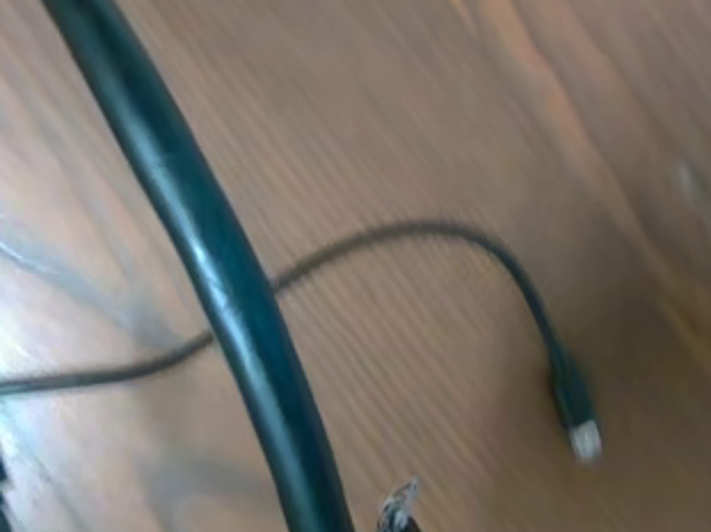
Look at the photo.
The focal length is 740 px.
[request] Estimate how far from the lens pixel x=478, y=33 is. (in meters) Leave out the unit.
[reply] 0.322
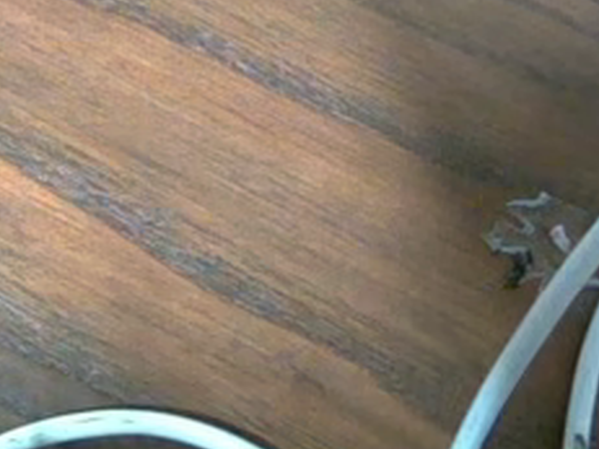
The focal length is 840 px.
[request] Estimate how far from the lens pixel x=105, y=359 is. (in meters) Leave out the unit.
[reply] 0.105
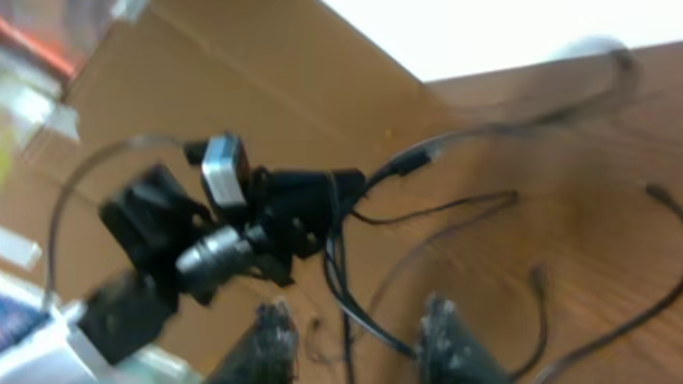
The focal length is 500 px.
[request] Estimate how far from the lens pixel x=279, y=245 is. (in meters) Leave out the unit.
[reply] 0.422
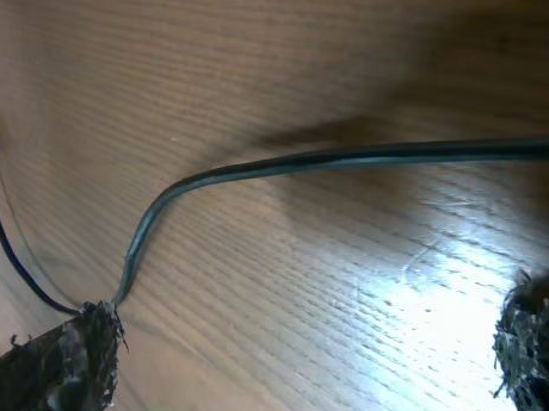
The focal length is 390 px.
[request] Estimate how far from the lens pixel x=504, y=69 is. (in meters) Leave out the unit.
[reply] 0.081
